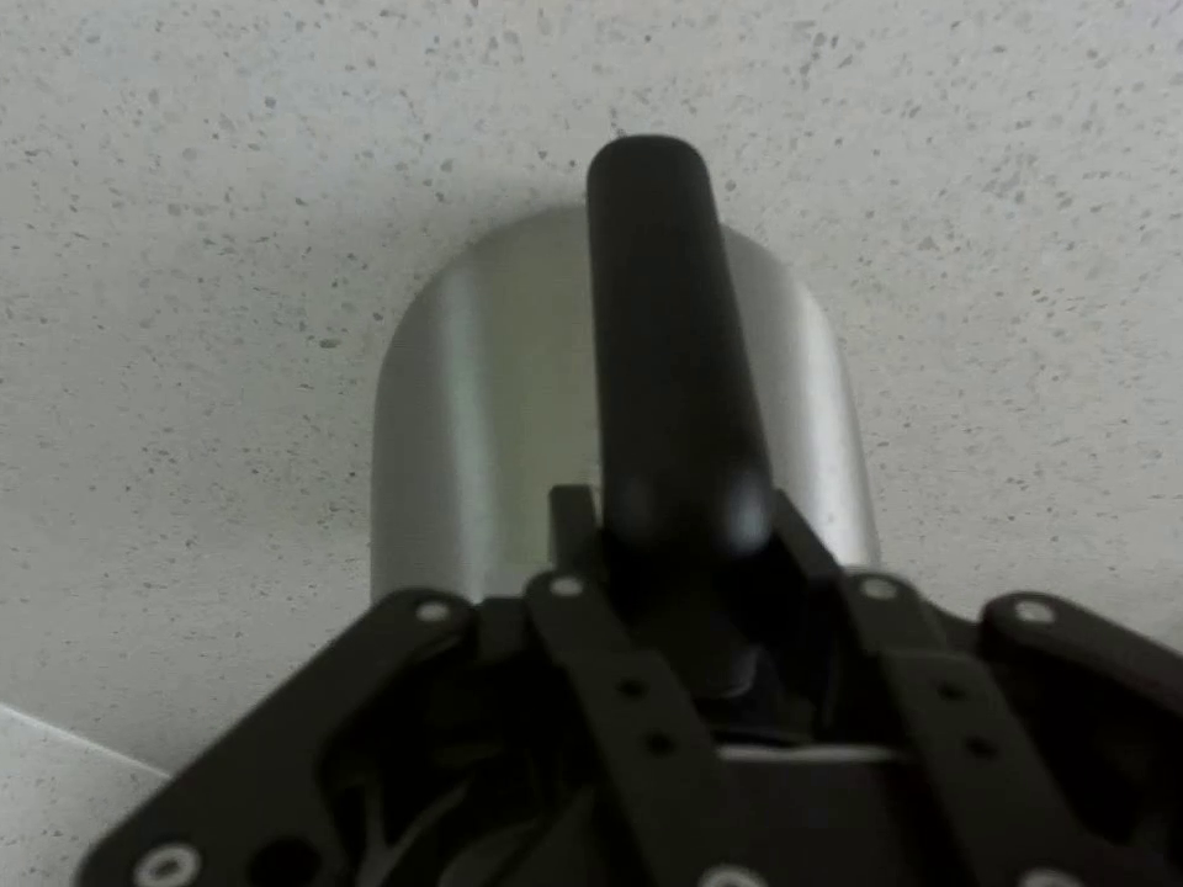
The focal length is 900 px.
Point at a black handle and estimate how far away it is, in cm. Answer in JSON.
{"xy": [687, 476], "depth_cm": 14.1}
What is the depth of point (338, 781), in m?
0.093
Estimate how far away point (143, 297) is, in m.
0.304
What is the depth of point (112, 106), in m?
0.261
